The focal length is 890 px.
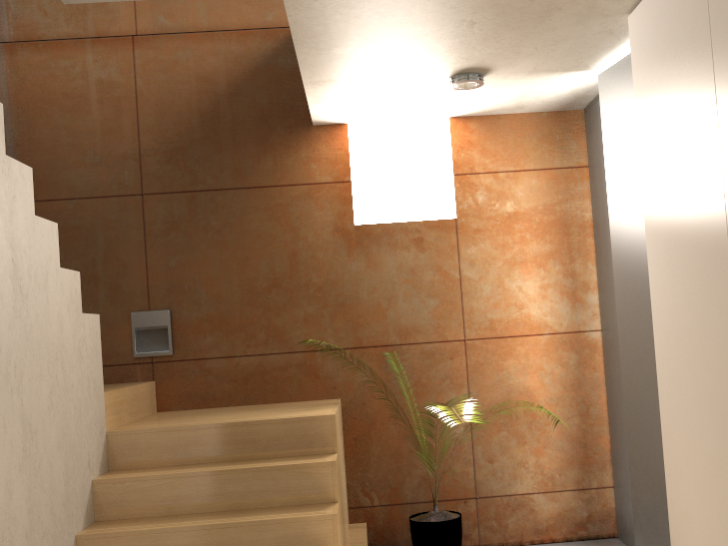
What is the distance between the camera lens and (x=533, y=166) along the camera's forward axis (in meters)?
5.20

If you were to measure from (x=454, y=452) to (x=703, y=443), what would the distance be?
2.17 metres

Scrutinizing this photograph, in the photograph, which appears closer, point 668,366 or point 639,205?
point 668,366

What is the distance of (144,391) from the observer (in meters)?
4.85

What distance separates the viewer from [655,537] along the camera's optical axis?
4.05 meters

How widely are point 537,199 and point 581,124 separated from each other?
1.71 feet

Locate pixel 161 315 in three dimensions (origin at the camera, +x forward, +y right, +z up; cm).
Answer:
(512, -116, -25)

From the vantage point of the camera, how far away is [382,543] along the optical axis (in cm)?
505

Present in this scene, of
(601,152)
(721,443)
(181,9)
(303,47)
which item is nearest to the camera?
(721,443)

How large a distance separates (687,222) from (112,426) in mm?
2735

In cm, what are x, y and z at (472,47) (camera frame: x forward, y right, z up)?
(395, 49, 100)

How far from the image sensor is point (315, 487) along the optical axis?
384 centimetres

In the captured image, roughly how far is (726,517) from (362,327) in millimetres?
2600

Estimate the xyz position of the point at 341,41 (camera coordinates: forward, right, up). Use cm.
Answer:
(377, -10, 98)

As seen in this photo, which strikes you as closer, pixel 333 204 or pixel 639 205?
pixel 639 205

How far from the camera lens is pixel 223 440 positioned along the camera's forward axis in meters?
4.10

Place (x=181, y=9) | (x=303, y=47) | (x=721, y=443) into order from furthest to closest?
(x=181, y=9), (x=303, y=47), (x=721, y=443)

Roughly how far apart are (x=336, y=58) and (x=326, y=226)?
1370mm

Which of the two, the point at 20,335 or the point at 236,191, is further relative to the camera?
the point at 236,191

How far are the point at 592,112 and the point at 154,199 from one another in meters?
2.57

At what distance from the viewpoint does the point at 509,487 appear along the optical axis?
16.6 feet

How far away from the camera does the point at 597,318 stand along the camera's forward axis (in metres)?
5.14

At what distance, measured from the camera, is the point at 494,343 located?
5.13 metres
